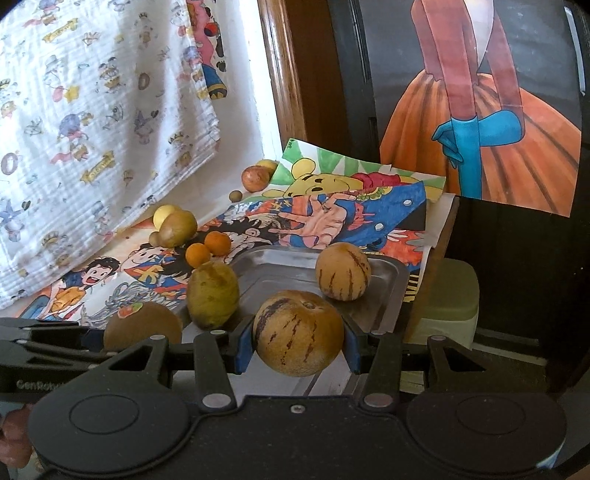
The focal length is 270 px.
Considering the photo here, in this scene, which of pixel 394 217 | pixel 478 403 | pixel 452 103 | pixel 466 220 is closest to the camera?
pixel 478 403

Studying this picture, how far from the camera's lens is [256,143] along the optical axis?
0.68 m

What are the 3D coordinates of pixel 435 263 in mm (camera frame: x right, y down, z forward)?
(161, 11, 294)

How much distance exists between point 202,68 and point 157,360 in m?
0.63

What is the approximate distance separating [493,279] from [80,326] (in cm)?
95.1

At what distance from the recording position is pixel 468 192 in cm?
63.7

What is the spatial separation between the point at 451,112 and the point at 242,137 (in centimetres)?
54.4

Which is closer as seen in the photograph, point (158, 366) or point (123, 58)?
point (158, 366)

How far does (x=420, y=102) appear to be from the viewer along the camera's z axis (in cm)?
59.5

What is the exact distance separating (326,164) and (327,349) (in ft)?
1.84

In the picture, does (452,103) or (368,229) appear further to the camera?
(452,103)

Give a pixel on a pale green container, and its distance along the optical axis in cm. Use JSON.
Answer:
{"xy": [448, 298], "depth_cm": 58.5}

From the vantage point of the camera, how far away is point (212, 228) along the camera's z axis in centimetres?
46.7

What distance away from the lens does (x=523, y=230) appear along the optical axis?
0.58 m

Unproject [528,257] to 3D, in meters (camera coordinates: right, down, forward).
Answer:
(0.677, 0.009, 0.599)

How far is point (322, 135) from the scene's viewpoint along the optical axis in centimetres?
66.9

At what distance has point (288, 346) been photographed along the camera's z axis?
0.11m

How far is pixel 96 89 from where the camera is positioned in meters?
0.30

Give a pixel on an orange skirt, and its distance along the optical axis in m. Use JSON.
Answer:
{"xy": [490, 151], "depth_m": 0.546}
